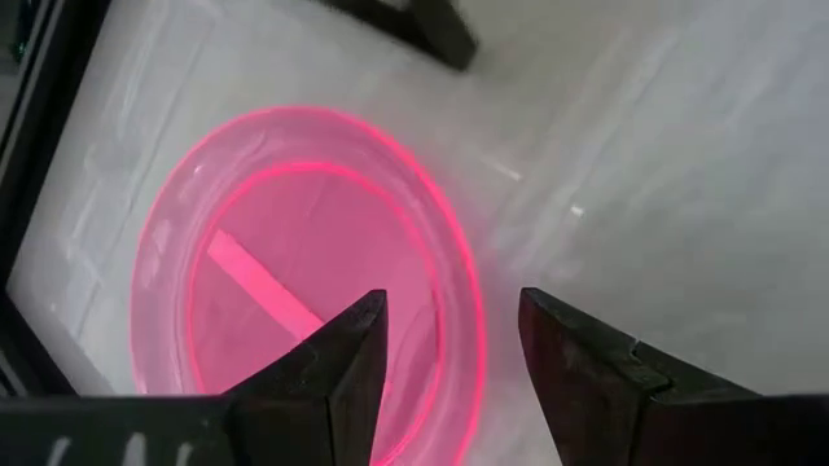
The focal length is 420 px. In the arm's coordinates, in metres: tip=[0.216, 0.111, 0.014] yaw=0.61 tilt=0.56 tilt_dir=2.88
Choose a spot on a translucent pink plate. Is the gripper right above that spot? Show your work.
Translucent pink plate: pixel (305, 259)
Spot straight below the gripper: (489, 298)
Error right in the picture ≈ -0.079 m
Error up in the picture ≈ 0.014 m
Picture right, in the arm's axes = (cos(yaw), sin(yaw)) = (cos(0.61), sin(0.61)) = (0.820, 0.573)
Picture up, in the arm's axes = (-sin(yaw), cos(yaw)) = (-0.573, 0.820)
Move = error right × picture right + error up × picture up = -0.079 × (0.820, 0.573) + 0.014 × (-0.573, 0.820) = (-0.073, -0.034) m
Target = tip + move = (0.216, 0.111) + (-0.073, -0.034) = (0.143, 0.077) m
Length of the move = √((-0.073)² + (-0.034)²) = 0.081 m
Lined up (within 0.02 m)? 0.081 ≥ 0.02, so no
